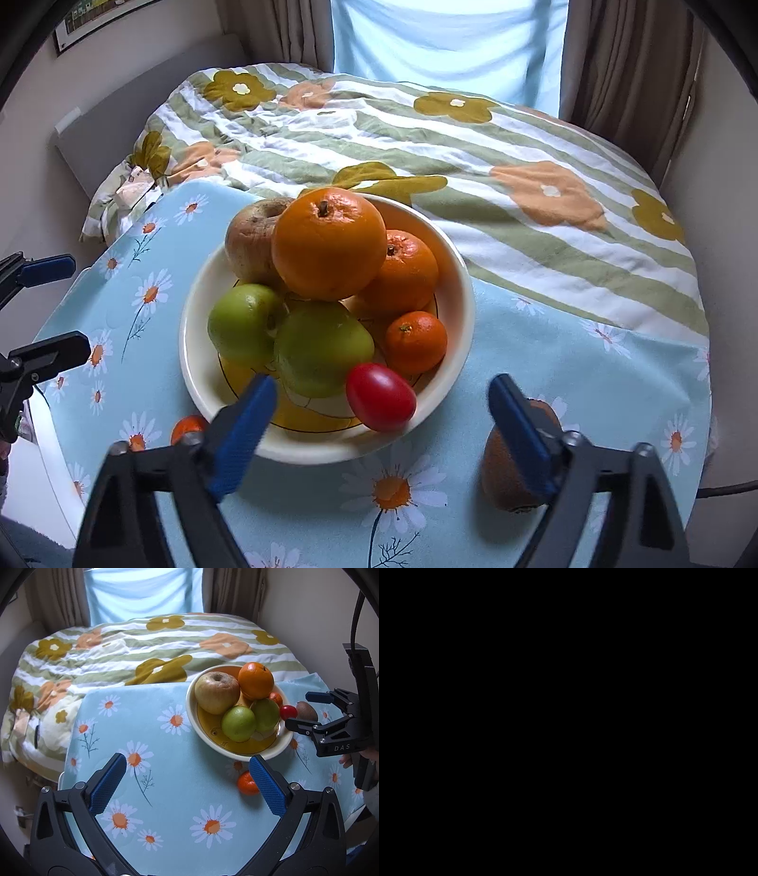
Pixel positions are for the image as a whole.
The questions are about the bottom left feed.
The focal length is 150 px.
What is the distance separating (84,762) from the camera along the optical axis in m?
0.197

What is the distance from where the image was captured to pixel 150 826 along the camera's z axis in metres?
0.152

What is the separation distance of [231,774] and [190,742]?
0.084 metres

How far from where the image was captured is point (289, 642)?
832 millimetres

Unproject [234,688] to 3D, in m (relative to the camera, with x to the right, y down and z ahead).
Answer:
(0.068, -0.035, 0.206)

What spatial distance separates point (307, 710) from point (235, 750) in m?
0.186

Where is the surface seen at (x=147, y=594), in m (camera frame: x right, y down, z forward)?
(-0.379, -1.088, 0.982)

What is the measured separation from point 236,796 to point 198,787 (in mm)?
57

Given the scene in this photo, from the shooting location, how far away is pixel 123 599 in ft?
3.115

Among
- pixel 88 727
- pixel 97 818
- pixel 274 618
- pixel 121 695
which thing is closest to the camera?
pixel 97 818

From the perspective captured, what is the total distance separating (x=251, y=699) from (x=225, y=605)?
1.315m

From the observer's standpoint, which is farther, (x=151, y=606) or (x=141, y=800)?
(x=151, y=606)

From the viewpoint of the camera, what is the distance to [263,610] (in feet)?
3.198

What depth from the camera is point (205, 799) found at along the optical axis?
7.02 inches

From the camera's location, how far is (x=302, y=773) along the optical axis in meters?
0.188

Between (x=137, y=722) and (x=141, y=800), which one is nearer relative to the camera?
(x=141, y=800)

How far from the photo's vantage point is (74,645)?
748 mm
